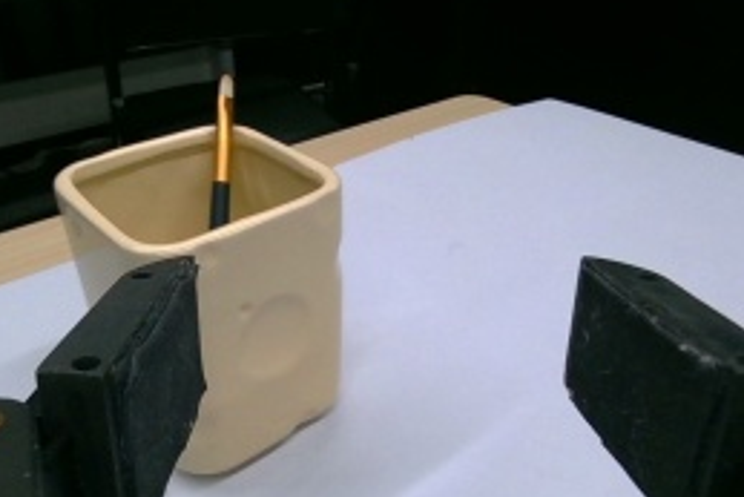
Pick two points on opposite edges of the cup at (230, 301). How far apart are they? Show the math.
Actual span ≈ 13.1 cm
Edge pixels: (181, 133), (273, 447)
Span in the image = √((273 - 181)² + (447 - 133)²) = 327 px
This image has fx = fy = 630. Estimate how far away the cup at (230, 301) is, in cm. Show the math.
Distance = focal length · actual span / span in the image = 630 · 13.1 / 327 = 25.2 cm
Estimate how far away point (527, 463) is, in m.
0.255
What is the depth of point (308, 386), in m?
0.249
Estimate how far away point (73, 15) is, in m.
1.674
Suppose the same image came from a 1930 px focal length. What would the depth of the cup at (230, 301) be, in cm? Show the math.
Distance = focal length · actual span / span in the image = 1930 · 13.1 / 327 = 77.3 cm
